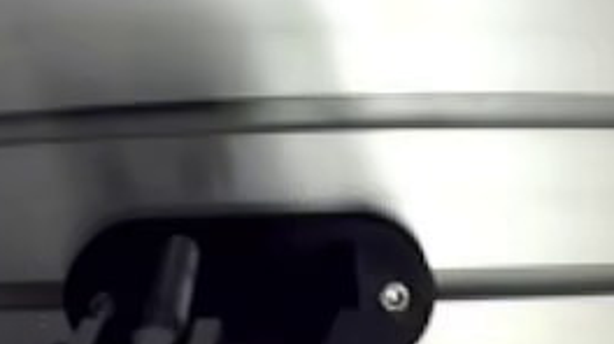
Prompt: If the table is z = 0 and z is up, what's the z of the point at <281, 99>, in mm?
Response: 0 millimeters

